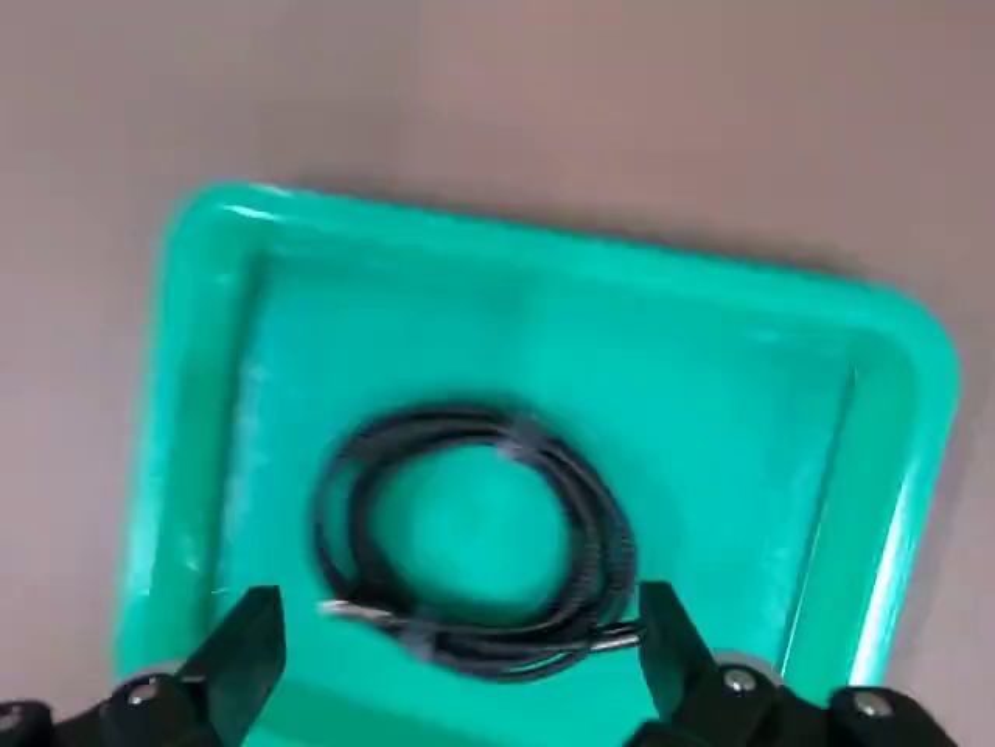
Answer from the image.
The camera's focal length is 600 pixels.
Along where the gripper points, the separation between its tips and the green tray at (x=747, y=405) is 118 millimetres.
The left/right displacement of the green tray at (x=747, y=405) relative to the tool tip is 119 millimetres right.
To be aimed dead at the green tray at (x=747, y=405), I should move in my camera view up.
